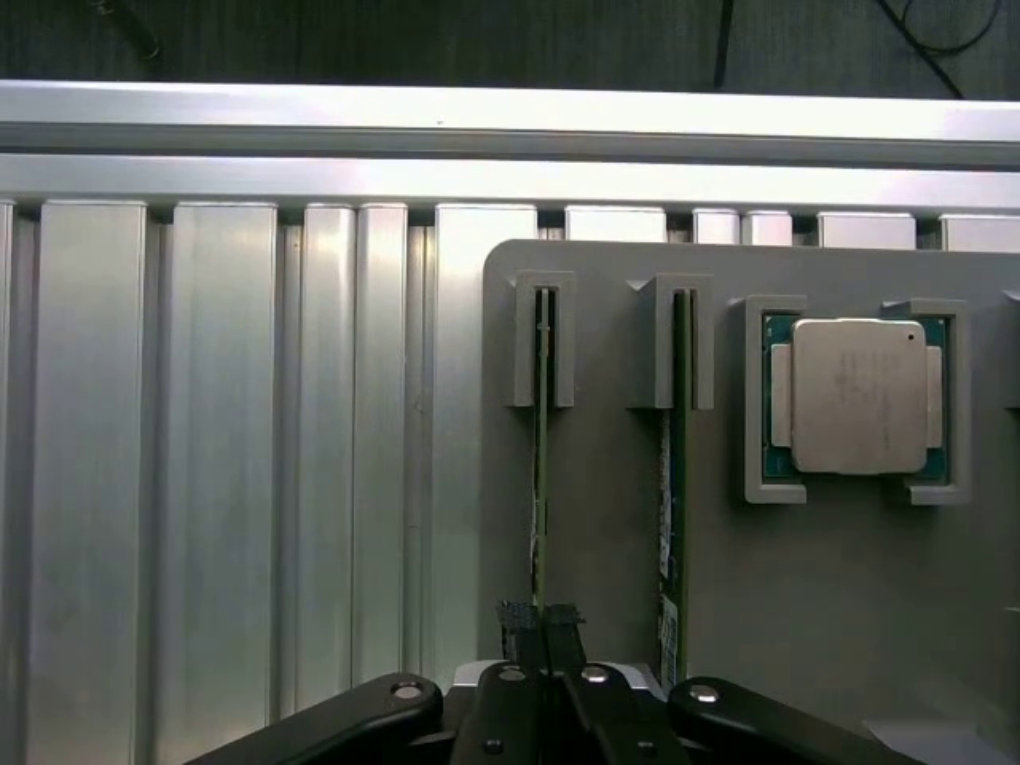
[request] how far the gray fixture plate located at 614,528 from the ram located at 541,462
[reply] 3.8 cm.
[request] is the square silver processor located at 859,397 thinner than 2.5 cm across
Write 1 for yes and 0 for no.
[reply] 0
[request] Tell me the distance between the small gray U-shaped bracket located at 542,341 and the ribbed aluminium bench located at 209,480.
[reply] 10.9 cm.
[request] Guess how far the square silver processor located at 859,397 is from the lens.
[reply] 17.2 cm.
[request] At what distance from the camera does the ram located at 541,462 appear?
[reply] 16.0 cm.
